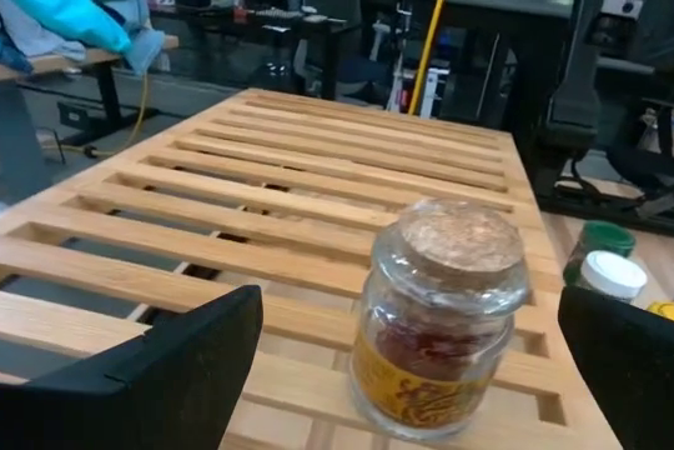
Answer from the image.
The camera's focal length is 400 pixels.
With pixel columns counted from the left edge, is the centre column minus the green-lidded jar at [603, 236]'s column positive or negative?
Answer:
Negative.
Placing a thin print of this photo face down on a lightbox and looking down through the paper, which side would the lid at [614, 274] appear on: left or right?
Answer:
Left.
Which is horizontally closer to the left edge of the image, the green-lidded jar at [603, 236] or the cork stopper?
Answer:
The cork stopper.
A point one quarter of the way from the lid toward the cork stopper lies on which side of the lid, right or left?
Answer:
Left.
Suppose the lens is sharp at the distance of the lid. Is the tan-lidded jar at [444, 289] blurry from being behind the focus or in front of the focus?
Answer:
In front of the focus.
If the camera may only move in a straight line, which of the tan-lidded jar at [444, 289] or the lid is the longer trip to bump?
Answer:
The lid.
